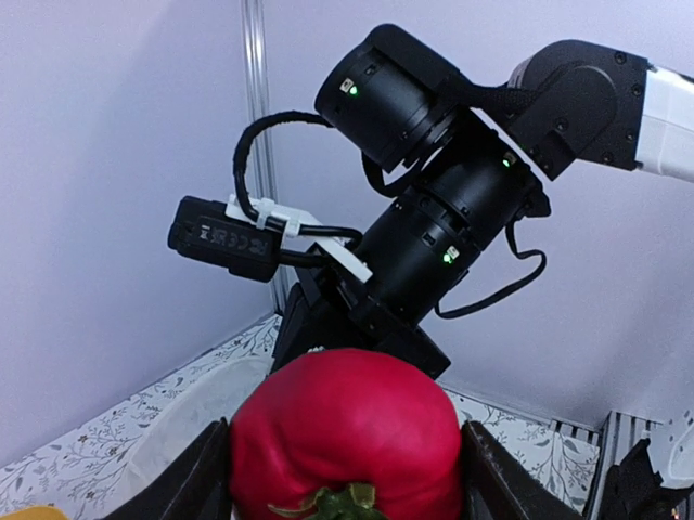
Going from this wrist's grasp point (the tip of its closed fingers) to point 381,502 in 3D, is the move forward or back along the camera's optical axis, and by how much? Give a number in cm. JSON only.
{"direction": "back", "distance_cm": 1.9}

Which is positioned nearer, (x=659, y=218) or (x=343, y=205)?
(x=659, y=218)

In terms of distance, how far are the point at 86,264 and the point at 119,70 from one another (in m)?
0.317

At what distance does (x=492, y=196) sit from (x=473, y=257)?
0.033m

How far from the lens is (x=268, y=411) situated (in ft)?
0.282

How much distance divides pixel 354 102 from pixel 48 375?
2.066ft

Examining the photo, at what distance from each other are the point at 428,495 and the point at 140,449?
0.529 m

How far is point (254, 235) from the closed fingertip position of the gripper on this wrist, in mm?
99

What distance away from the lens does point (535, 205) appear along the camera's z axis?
0.624 ft

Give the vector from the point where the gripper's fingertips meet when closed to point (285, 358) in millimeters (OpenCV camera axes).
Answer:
(-31, 3, 98)

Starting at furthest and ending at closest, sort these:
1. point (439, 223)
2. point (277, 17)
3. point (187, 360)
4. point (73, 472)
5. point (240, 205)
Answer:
1. point (187, 360)
2. point (277, 17)
3. point (73, 472)
4. point (439, 223)
5. point (240, 205)

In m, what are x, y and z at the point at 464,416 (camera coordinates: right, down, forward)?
(0.189, 0.252, 0.520)

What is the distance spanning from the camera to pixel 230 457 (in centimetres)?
8.7

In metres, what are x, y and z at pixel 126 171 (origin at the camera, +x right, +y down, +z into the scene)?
(-0.356, -0.137, 0.524)

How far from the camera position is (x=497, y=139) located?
0.592 ft

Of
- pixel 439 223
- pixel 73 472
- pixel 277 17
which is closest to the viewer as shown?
pixel 439 223

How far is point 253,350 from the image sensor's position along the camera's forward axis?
0.705m

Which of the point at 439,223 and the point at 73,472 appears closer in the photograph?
the point at 439,223

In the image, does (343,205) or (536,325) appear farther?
(343,205)

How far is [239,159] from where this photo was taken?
6.67 inches

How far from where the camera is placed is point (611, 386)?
1.501 feet

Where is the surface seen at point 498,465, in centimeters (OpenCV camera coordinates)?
(3.4, 4.6, 6.8)

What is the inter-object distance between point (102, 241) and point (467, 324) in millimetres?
621

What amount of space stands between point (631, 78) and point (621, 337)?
1.516 feet

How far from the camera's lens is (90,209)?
48.7cm

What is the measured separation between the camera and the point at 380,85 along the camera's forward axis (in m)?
0.174

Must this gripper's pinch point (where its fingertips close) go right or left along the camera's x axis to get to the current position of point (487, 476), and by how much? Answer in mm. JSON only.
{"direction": "right", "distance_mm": 32}
